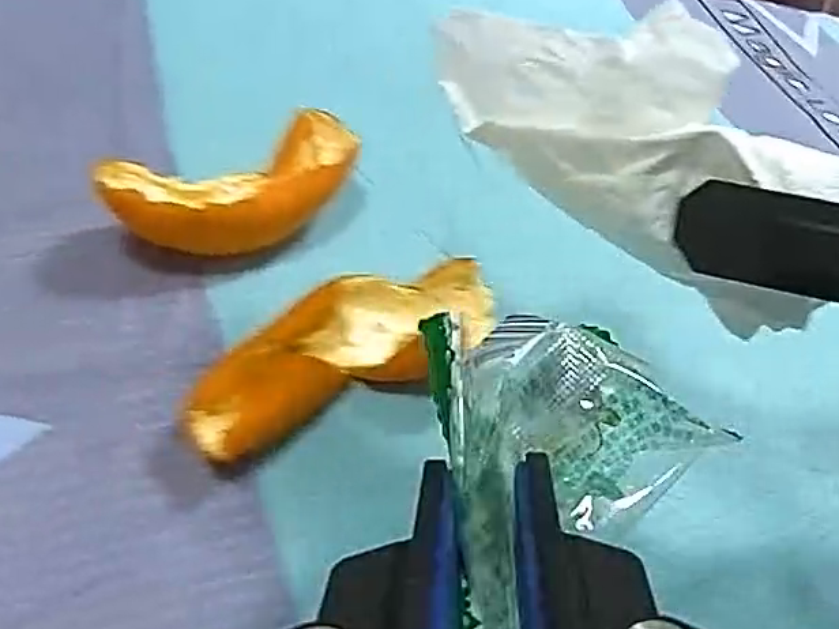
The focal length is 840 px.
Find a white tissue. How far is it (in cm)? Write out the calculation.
Location: (604, 123)
Edge pixels: (584, 222), (724, 38)
Size in pixels = √((724 - 584)² + (222 - 38)²) = 231 px
True size ≈ 4.8 cm
Depth = focal length · true size / size in pixels = 840 · 4.8 / 231 = 17.5 cm
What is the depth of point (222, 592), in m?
0.16
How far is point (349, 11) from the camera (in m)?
0.36
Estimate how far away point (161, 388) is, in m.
0.19
